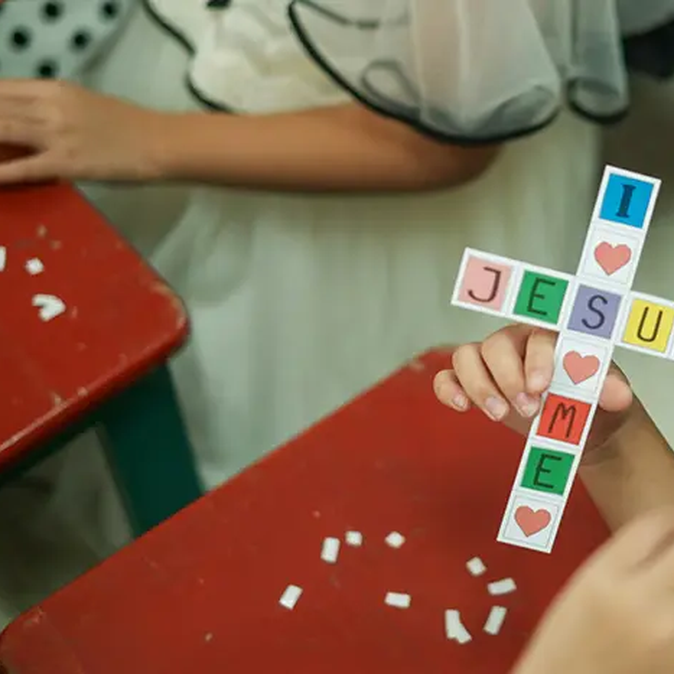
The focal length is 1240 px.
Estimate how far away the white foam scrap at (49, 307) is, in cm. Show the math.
Endpoints: (38, 293), (52, 319)
Actual size: about 1.7 cm
Size in the image = sqrt((52 - 38)^2 + (319 - 293)^2) = 30 px
Depth = focal length * actual size / size in the image = 1240 * 1.7 / 30 = 70.3 cm
